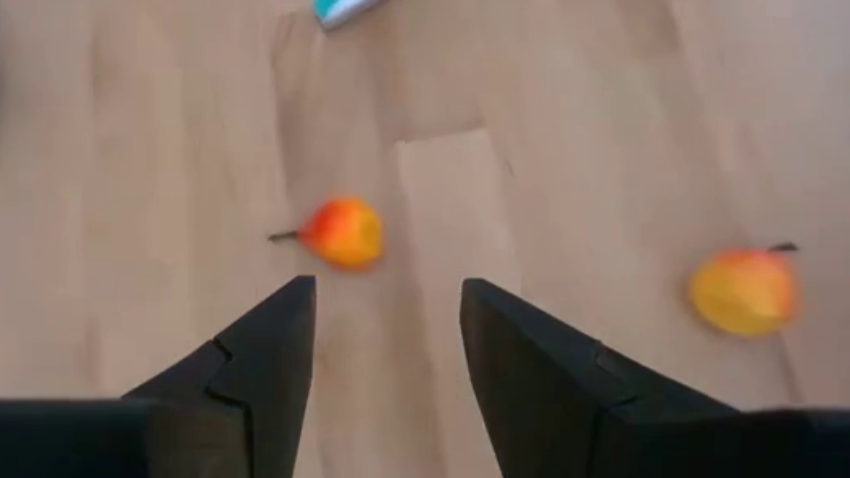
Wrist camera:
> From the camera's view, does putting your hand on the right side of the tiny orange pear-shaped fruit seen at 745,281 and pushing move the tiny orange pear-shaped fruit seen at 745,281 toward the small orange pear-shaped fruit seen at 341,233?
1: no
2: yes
2
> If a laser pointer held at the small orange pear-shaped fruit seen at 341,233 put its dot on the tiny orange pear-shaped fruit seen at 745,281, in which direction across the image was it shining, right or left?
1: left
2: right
2
